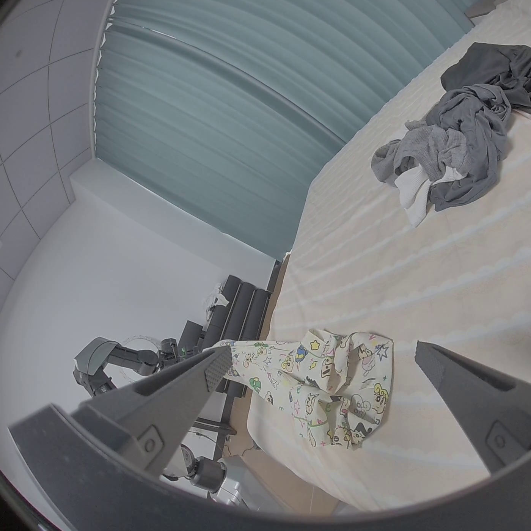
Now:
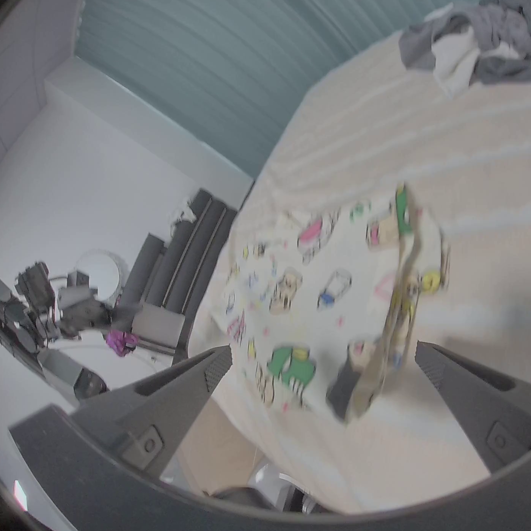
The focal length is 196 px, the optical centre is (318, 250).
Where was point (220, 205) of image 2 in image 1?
[249, 288]
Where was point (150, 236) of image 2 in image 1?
[188, 322]
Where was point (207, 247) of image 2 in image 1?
[241, 328]
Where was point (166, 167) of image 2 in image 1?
[196, 258]
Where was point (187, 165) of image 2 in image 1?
[215, 255]
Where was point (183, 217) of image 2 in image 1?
[216, 302]
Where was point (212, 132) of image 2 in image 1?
[232, 223]
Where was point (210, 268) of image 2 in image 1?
hidden
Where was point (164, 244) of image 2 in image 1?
[202, 328]
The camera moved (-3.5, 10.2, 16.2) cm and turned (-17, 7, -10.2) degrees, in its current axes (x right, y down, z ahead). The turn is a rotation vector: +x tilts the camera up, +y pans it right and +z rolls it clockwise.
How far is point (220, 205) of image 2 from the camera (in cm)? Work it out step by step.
Same point in image 1: (249, 288)
Lens distortion: too large to triangulate
Depth by eye ≈ 191.3 cm
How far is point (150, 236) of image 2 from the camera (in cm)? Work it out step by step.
Same point in image 1: (188, 322)
Lens distortion: too large to triangulate
Depth by eye ≈ 139.9 cm
